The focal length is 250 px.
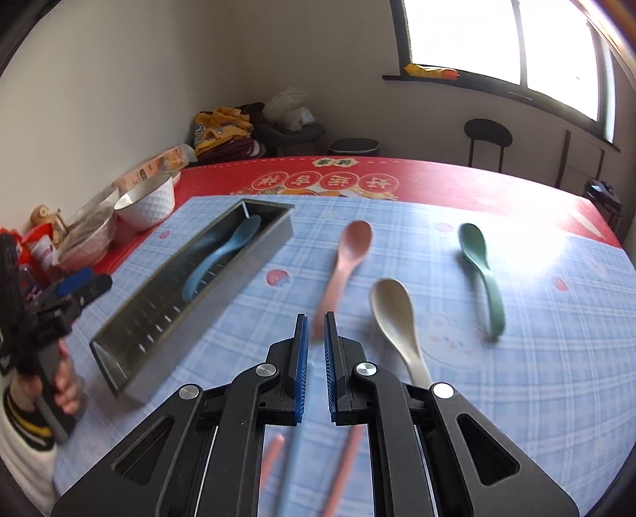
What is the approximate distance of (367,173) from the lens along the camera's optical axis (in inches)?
17.51

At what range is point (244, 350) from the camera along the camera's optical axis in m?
0.203

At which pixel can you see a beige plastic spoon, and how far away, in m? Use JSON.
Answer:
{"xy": [396, 318], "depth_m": 0.194}

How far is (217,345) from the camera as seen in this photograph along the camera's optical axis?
0.210 metres

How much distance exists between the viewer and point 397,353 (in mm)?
168

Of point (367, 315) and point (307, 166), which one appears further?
point (307, 166)

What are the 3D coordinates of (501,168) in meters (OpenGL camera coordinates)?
(0.882, 0.448, -0.834)

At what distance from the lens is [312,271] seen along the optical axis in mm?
267

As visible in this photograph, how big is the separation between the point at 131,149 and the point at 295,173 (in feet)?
2.188

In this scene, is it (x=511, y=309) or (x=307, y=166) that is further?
(x=307, y=166)

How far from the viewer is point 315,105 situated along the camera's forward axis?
106.1 centimetres

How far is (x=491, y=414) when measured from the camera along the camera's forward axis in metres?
0.122

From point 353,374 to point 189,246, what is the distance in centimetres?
26.3

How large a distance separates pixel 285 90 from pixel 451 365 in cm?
114.4

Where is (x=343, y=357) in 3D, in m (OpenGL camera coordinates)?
(0.011, -0.034, -0.085)

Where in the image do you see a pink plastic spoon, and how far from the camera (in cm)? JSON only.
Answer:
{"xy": [344, 259], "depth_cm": 25.4}

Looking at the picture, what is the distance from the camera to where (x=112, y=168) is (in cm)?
57.6

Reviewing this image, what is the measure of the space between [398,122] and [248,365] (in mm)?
1203

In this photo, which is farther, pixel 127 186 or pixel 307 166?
pixel 127 186

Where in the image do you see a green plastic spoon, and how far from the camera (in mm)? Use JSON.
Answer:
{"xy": [485, 272], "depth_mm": 202}
